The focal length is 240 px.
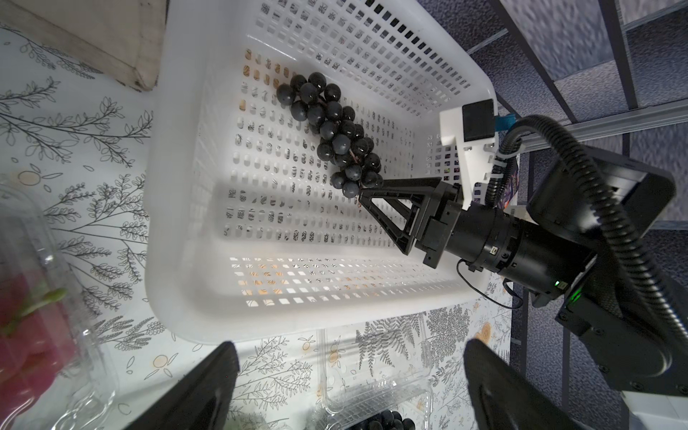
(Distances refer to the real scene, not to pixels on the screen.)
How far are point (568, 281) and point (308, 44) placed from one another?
0.322 meters

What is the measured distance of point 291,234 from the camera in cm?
26.3

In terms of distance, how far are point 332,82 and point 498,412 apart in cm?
32.2

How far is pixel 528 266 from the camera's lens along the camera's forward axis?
21.3 centimetres

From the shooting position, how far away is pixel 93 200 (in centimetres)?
17.7

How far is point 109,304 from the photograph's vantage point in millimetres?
175

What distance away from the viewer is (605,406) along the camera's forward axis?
53.3 centimetres

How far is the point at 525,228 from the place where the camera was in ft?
0.722

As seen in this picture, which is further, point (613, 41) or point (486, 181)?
point (613, 41)

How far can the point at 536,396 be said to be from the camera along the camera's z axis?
6.5 centimetres

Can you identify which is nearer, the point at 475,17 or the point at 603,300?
the point at 603,300

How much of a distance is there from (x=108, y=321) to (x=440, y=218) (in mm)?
270

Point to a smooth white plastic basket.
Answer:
(194, 186)

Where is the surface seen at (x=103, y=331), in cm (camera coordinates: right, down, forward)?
(-17.3, 7.8, 17.1)

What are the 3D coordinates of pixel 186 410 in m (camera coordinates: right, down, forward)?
(-0.045, 0.051, 0.067)

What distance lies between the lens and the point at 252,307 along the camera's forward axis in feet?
0.533

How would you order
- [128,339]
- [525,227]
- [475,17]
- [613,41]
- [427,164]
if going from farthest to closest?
[613,41]
[475,17]
[427,164]
[525,227]
[128,339]

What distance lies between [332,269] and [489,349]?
0.184 meters
